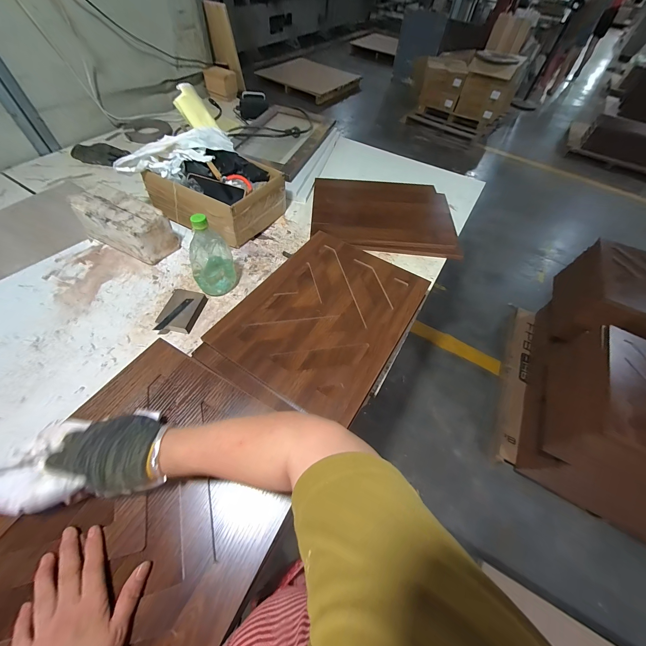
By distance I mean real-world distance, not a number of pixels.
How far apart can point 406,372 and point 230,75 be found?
181.1cm

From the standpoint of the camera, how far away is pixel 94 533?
0.330 meters

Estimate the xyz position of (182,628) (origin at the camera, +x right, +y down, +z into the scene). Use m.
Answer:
(-0.153, 0.333, 0.296)

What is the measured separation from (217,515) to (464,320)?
201.2cm

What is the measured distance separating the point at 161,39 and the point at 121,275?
113.9cm

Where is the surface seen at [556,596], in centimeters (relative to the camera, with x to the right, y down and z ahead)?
(92.9, 108.7, 107.8)

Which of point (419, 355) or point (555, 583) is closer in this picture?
point (555, 583)

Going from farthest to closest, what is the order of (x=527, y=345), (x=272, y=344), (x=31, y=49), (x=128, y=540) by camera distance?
(x=527, y=345), (x=31, y=49), (x=272, y=344), (x=128, y=540)

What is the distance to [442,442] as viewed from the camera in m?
1.317

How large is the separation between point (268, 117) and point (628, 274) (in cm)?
179.4

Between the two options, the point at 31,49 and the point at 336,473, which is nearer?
the point at 336,473

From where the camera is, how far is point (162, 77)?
119.8cm

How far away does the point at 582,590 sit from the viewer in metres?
1.097

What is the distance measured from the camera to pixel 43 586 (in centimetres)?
29.9

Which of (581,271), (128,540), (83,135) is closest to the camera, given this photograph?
(128,540)

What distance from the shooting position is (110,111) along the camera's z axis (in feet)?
3.574

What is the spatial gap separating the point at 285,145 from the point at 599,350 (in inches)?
54.09

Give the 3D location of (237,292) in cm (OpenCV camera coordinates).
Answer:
(-21.4, -7.7, 68.3)

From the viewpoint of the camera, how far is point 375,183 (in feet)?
3.320

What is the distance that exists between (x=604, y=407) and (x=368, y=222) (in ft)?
3.061

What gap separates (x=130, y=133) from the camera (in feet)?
3.583

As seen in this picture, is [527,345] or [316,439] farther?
[527,345]

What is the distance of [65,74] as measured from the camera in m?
0.895
